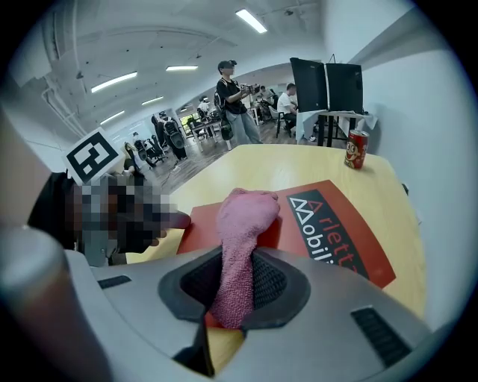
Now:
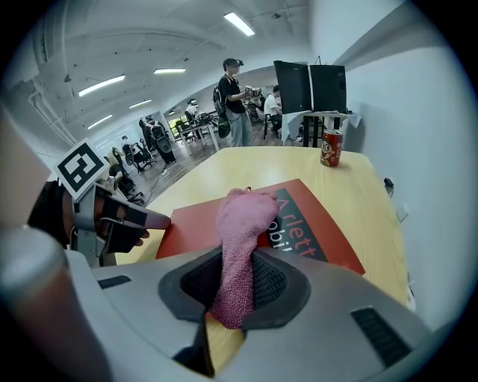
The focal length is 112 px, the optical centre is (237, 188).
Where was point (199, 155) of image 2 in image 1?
[211, 152]
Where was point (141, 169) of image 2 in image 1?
[153, 165]
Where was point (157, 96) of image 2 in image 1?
[170, 93]
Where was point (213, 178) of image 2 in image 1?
[233, 175]
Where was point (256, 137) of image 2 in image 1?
[268, 136]
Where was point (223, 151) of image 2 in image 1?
[237, 148]
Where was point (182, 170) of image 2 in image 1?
[193, 167]
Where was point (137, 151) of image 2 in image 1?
[149, 146]
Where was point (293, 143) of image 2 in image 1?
[306, 143]
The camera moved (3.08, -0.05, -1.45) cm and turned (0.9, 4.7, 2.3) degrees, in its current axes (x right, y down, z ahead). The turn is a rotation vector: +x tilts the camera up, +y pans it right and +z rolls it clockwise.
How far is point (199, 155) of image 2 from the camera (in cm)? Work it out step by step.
Match in image 1: (211, 152)
Lens distortion: small
With the camera's turn undone = (211, 152) rotated by (-0.9, -4.7, -2.3) degrees = (200, 154)
Parallax in x = 200 − 199 = 1 px, too small to triangulate
Estimated depth ≈ 298.8 cm
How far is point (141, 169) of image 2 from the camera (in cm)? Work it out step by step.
Match in image 1: (153, 165)
Lens distortion: too large to triangulate
Estimated depth ≈ 357.5 cm
